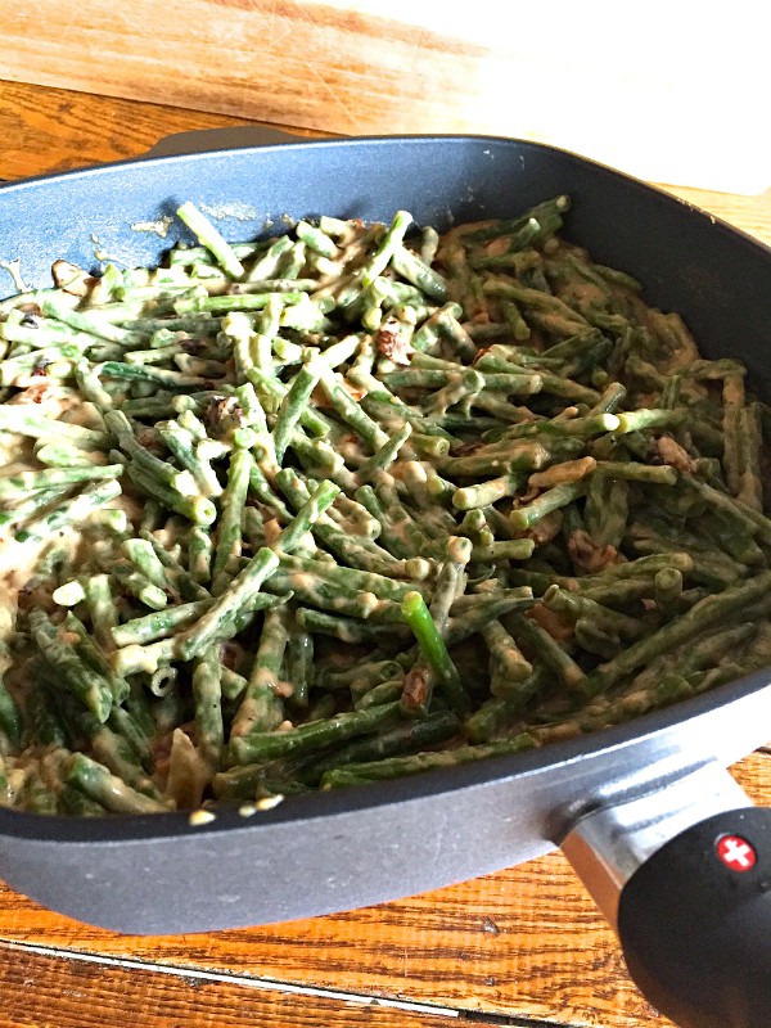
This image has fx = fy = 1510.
- Estimate how far from the lens the point at (180,707) is. I need it in centimetres.
- Roughly 55.9 cm.
- Let me know how far beyond the green bean seen at (422,762) the point at (762,342) sits along the viewing direction. I need it in centimetres.
- Roughly 15.5 cm.
- Distance from camera: which is greater, the black pan handle seen at (220,139) or the point at (758,416)?
- The black pan handle seen at (220,139).
- What's the distance from my viewpoint to the point at (346,428), in centimetres?
- Roughly 65.9 cm.
- How far is the green bean seen at (422,762) located from the black pan handle seen at (220,139), in centimetres?
- Roughly 37.7 cm.
